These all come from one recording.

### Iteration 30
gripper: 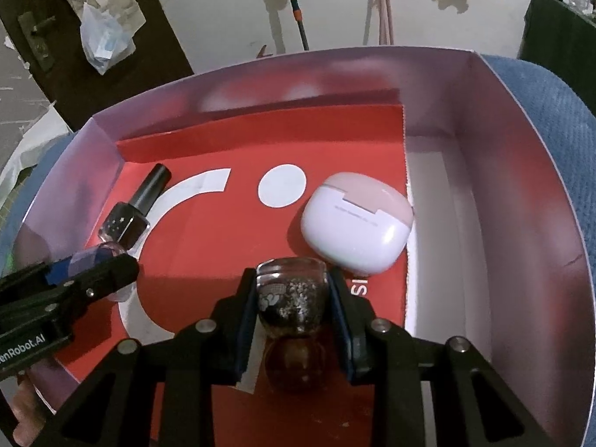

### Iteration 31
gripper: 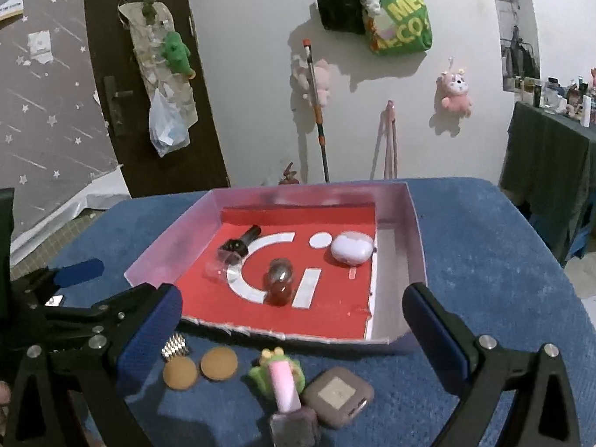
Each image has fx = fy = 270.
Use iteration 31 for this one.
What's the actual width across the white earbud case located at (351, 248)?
roughly 0.053 metres
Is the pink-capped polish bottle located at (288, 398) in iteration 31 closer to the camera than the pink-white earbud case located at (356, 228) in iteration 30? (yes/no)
no
